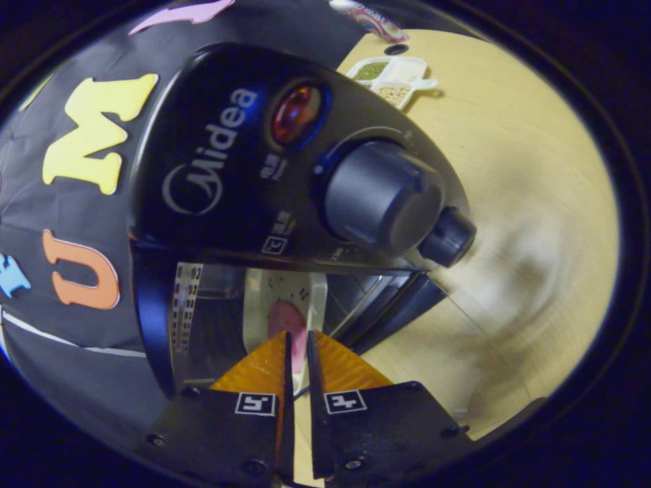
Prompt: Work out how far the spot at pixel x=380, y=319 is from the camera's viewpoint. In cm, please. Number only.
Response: 16.7

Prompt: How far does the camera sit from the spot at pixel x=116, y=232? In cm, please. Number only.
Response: 35.0

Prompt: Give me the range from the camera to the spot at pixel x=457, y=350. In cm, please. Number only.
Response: 13.4

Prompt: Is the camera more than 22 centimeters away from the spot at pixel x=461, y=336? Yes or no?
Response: no

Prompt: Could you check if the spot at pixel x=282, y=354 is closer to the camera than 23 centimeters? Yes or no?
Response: yes

